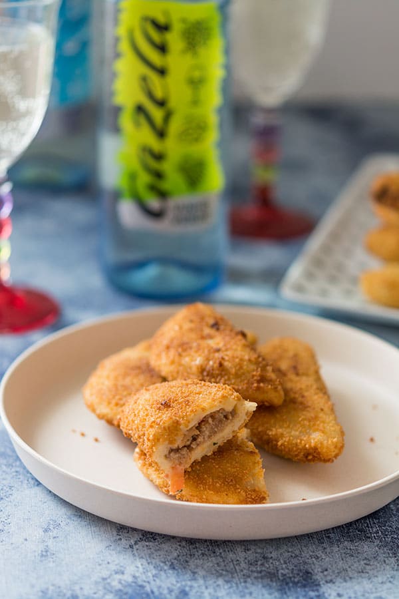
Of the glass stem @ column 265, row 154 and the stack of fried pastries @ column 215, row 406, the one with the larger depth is the glass stem.
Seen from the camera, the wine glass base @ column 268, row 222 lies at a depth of 42 in.
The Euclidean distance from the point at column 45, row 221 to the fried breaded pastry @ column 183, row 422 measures 18 in.
